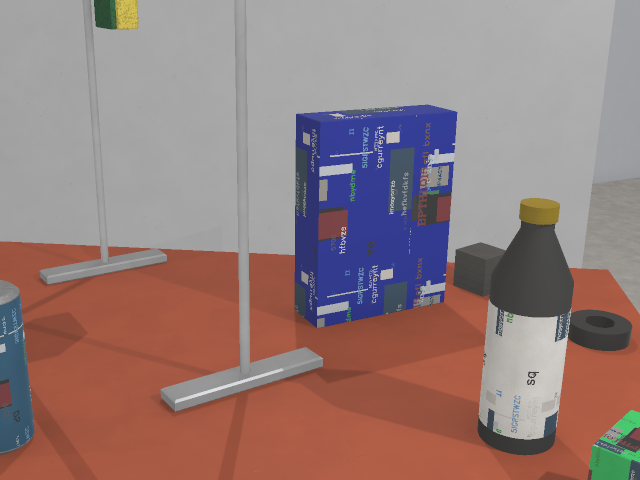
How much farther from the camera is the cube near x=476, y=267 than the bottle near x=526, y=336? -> Around 35.7cm deeper.
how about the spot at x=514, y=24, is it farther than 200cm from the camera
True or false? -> false
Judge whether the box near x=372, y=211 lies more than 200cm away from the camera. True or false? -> false
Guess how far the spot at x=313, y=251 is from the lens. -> I'd estimate 87.2cm.
